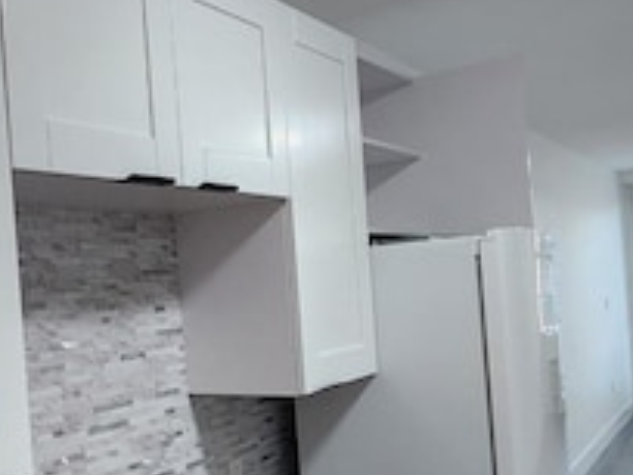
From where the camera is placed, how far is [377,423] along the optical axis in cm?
231

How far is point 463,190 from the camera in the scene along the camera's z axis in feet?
9.41

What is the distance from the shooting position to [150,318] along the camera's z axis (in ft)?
6.27

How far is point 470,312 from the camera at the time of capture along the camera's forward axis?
222 centimetres

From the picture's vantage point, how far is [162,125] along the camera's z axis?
1467 millimetres

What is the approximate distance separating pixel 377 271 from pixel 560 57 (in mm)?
1921

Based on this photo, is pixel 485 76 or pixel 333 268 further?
pixel 485 76

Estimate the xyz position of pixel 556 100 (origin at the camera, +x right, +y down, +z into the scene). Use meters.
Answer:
(1.14, -0.69, 4.90)

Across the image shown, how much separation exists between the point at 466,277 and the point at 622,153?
19.8 feet

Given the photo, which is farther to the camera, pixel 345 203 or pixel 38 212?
pixel 345 203

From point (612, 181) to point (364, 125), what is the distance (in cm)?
633

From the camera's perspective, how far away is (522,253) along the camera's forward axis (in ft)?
7.49

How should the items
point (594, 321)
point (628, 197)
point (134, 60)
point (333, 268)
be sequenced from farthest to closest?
point (628, 197) > point (594, 321) > point (333, 268) > point (134, 60)

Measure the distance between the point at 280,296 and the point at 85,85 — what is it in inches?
31.3

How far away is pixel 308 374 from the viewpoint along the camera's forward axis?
1.94m

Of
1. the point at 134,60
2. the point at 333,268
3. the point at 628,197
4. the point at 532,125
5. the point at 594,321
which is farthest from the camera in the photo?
the point at 628,197

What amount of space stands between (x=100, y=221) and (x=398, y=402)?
0.96 metres

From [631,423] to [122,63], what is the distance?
8.08 metres

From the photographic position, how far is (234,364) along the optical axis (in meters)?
1.99

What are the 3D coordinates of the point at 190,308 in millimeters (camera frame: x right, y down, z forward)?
(-315, 176, 2019)

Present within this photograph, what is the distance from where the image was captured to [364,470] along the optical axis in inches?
92.1

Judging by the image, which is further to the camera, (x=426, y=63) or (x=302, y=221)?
(x=426, y=63)

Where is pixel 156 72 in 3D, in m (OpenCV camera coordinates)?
(-0.29, -0.29, 1.47)
